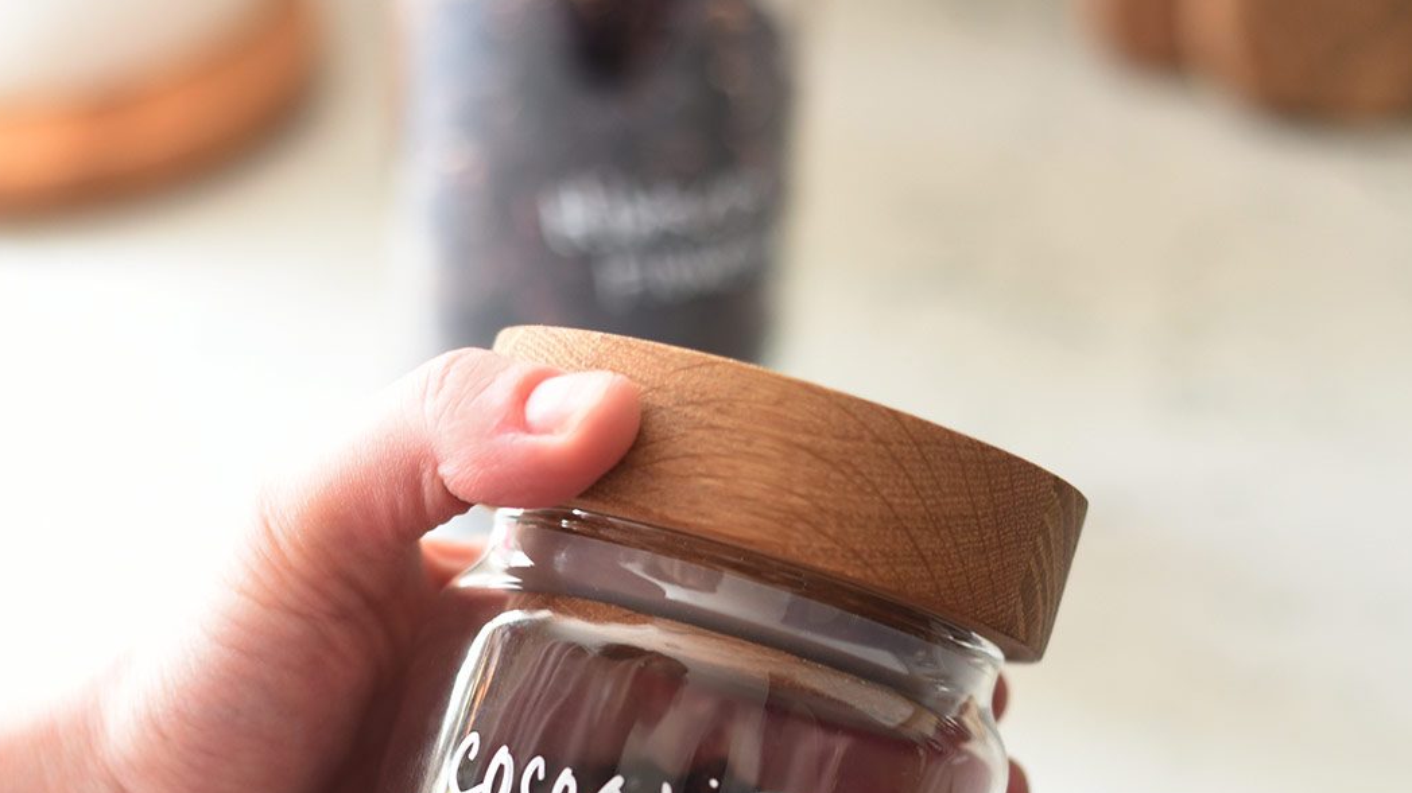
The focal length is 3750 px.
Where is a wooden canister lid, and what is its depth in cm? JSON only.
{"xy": [829, 485], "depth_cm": 54.6}
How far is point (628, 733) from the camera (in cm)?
55.8
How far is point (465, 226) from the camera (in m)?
0.818
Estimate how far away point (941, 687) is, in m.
0.579
